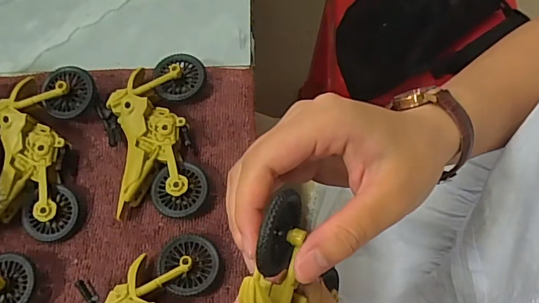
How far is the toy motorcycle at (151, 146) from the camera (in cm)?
29.4
